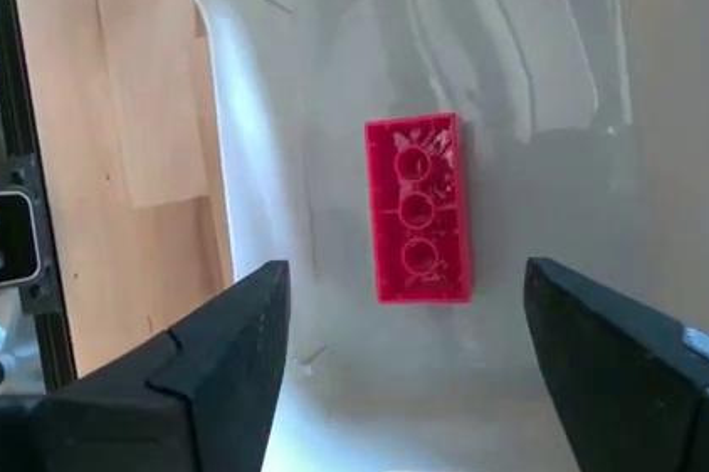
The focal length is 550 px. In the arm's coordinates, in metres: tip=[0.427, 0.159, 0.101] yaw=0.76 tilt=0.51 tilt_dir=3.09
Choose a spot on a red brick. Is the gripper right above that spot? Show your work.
Red brick: pixel (414, 207)
Going straight down, the gripper lands at: (486, 239)
Error right in the picture ≈ -0.022 m
Error up in the picture ≈ 0.013 m
Picture right, in the arm's axes = (cos(yaw), sin(yaw)) = (cos(0.76), sin(0.76)) = (0.725, 0.689)
Picture up, in the arm's axes = (-sin(yaw), cos(yaw)) = (-0.689, 0.725)
Move = error right * picture right + error up * picture up = -0.022 * (0.725, 0.689) + 0.013 * (-0.689, 0.725) = (-0.025, -0.006) m
Goal = tip + move = (0.427, 0.159) + (-0.025, -0.006) = (0.402, 0.153) m
Length of the move = sqrt((-0.025)^2 + (-0.006)^2) = 0.026 m
Lined up (within 0.02 m)? 0.026 >= 0.02, so no
